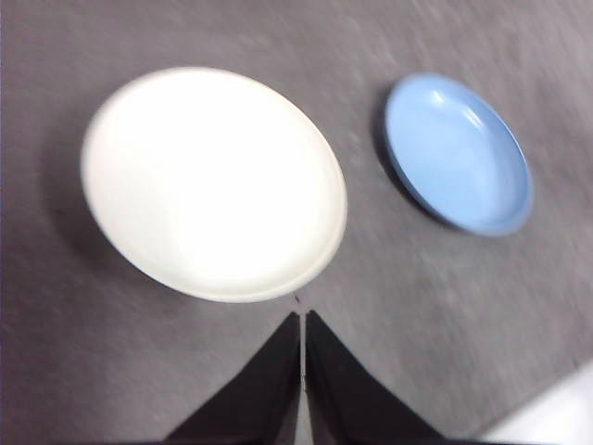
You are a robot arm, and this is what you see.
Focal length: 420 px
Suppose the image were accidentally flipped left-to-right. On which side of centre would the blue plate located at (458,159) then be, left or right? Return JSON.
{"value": "left"}
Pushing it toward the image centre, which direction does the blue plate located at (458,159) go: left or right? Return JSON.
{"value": "left"}
